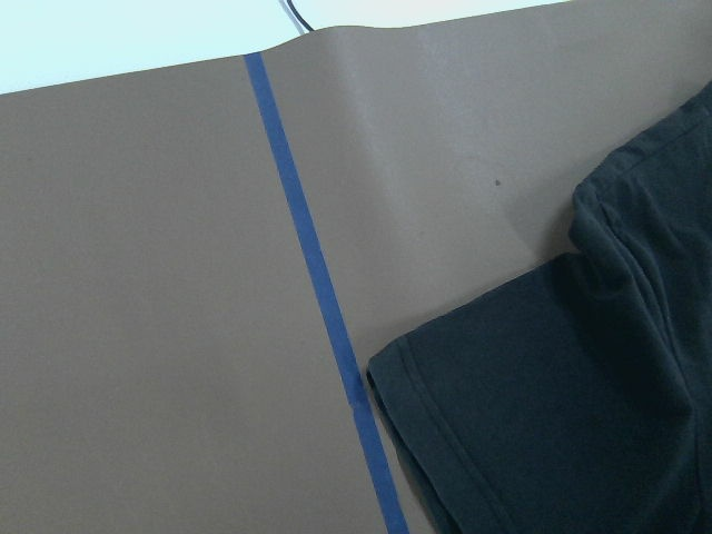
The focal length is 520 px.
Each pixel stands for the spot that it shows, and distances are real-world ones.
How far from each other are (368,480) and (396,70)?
238 millimetres

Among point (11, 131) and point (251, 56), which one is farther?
point (251, 56)

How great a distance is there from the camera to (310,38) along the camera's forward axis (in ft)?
1.037

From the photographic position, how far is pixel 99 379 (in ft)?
0.820

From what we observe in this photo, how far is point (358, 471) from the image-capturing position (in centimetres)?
25.7

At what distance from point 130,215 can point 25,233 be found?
52mm

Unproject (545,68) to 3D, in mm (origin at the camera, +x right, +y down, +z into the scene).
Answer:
(125, -133, 341)

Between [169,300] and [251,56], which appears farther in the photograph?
[251,56]

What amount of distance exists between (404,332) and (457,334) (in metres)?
0.029

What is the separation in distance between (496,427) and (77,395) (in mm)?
210

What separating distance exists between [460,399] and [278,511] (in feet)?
0.347

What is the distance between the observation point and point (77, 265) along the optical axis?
0.262m

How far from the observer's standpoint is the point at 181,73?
299 millimetres

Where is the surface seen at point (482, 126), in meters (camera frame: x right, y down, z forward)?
(0.078, -0.089, 0.321)

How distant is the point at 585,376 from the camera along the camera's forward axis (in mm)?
288

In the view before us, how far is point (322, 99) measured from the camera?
30.8 centimetres

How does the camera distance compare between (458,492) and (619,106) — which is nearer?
(458,492)

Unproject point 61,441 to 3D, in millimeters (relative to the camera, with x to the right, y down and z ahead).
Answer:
(-137, 80, 241)

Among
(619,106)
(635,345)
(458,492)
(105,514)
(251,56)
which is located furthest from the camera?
(619,106)

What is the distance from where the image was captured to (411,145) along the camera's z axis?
0.309 meters

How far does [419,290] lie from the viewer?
0.942 ft

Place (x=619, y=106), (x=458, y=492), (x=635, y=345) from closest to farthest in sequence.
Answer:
(x=458, y=492), (x=635, y=345), (x=619, y=106)

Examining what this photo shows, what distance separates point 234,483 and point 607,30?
37.2 centimetres
